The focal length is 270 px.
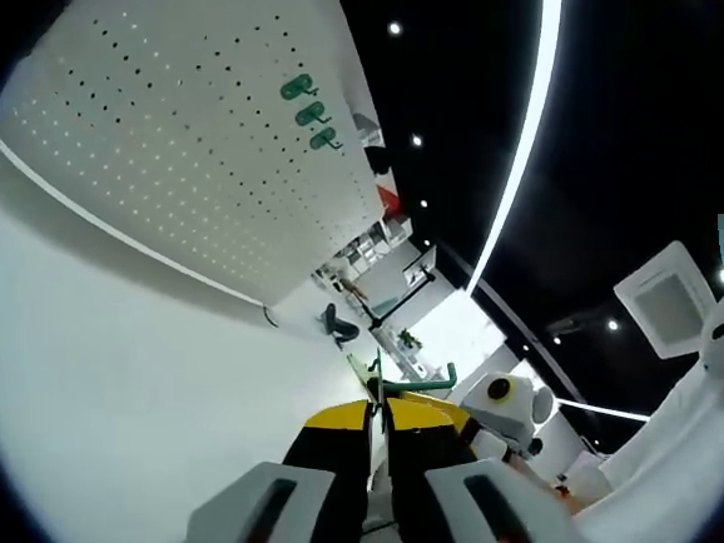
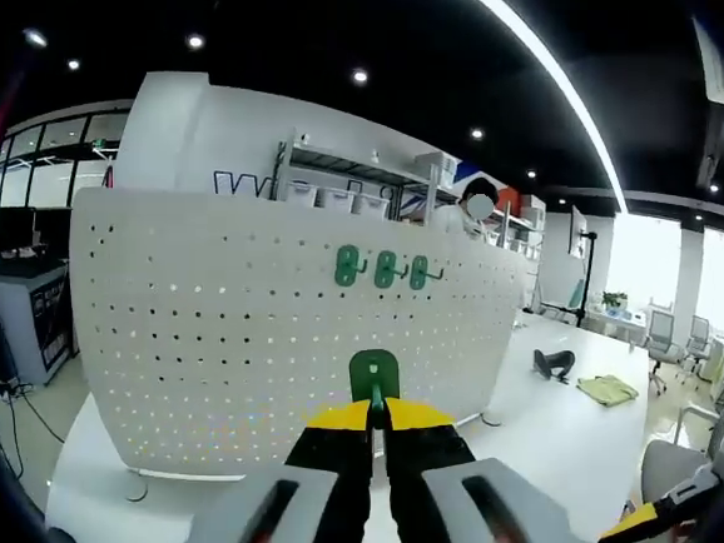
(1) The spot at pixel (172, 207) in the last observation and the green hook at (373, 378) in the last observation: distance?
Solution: I'd say 22.8 cm.
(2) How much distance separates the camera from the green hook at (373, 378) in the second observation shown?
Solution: I'd estimate 12.6 cm.
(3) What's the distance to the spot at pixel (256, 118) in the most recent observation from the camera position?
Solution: I'd estimate 221.6 cm.
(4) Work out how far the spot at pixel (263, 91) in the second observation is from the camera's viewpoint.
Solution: 219.6 cm, roughly.
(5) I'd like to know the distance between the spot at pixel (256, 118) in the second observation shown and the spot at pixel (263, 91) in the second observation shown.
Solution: I get 34.6 cm.
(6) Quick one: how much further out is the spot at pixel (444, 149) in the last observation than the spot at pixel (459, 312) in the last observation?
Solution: Approximately 309.2 cm.
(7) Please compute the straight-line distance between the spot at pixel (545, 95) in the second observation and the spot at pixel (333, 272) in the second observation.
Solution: They're about 320.0 cm apart.
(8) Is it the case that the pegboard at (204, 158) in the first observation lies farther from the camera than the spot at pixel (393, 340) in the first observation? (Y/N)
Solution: N
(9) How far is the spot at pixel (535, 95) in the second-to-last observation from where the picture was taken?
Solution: Maybe 116.0 cm.
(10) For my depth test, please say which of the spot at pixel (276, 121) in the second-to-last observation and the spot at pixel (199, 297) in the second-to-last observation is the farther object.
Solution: The spot at pixel (199, 297) in the second-to-last observation, I'd say.
